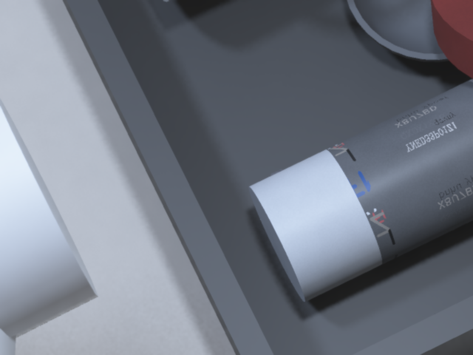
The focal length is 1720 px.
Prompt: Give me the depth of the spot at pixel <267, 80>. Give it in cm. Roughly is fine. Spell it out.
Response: Eighty-six centimetres

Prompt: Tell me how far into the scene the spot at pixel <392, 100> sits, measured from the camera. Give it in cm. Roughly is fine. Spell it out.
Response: Eighty-six centimetres

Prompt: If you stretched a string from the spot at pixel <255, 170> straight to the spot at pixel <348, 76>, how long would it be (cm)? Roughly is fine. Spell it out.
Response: Seven centimetres

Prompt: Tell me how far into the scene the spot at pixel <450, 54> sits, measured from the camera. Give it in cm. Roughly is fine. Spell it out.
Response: Seventy-nine centimetres

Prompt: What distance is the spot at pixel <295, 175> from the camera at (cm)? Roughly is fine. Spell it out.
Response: Seventy-nine centimetres

